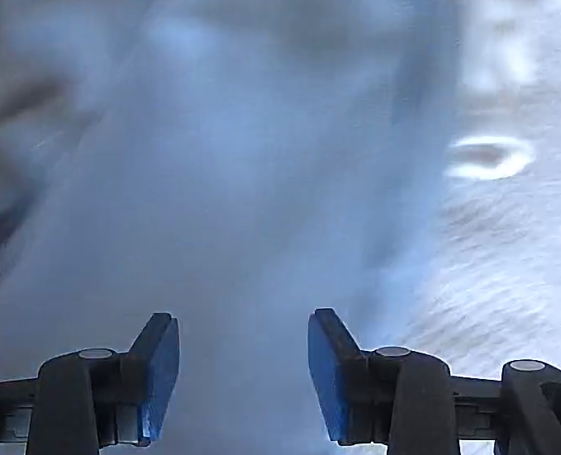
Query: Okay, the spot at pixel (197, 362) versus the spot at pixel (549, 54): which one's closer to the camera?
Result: spot at pixel (197, 362)
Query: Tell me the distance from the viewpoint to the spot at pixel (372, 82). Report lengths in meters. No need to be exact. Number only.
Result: 0.24
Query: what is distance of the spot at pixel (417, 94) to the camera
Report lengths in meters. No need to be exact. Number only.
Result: 0.23
